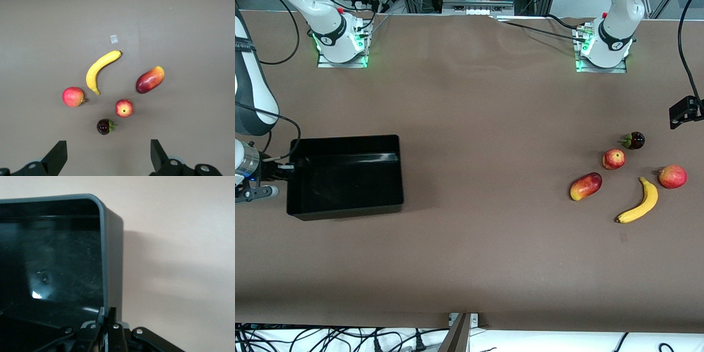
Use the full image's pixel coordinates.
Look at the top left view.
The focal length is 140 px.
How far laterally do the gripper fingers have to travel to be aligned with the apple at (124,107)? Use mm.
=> 32 millimeters to the right
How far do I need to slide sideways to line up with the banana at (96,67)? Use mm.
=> 72 millimeters to the left
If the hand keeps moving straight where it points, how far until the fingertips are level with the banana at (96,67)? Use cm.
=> 36.7 centimeters
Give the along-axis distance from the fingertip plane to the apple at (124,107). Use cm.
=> 35.4 centimeters
